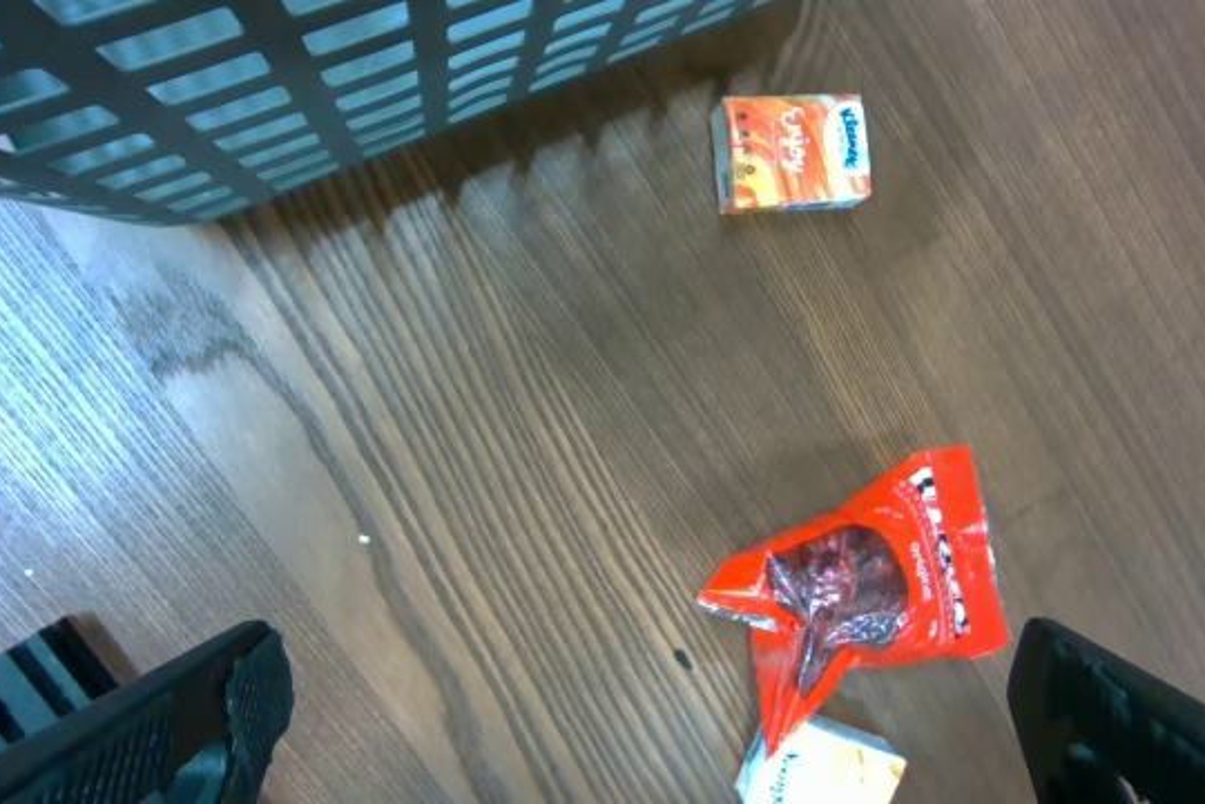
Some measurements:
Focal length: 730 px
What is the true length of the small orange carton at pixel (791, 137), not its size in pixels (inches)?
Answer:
Around 3.0 inches
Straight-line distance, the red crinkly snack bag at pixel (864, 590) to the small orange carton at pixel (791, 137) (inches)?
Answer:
Around 8.7 inches
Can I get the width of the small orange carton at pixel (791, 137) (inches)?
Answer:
Around 2.1 inches
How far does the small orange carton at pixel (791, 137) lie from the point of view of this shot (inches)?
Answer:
Around 13.8 inches
